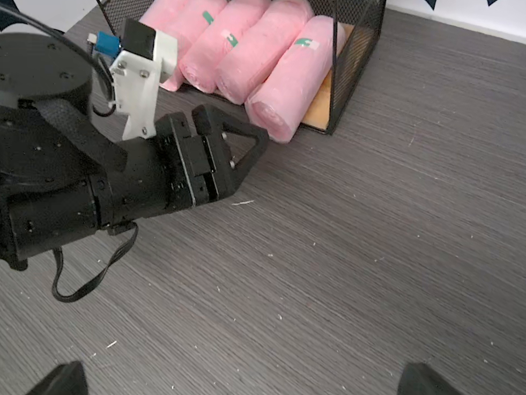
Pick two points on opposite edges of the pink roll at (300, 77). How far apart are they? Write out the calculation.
Real span ≈ 5.1 cm
Edges: (278, 61), (317, 90)
Span in pixels = √((317 - 278)² + (90 - 61)²) = 49 px
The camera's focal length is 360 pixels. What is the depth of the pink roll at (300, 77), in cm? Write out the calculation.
Distance from the camera = focal length × real span / span in pixels = 360 × 5.1 / 49 = 37.5 cm
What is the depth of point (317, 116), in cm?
40.1
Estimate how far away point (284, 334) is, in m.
0.307
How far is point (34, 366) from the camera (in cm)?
33.3
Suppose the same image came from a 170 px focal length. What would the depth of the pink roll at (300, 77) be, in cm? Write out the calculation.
Distance from the camera = focal length × real span / span in pixels = 170 × 5.1 / 49 = 17.7 cm
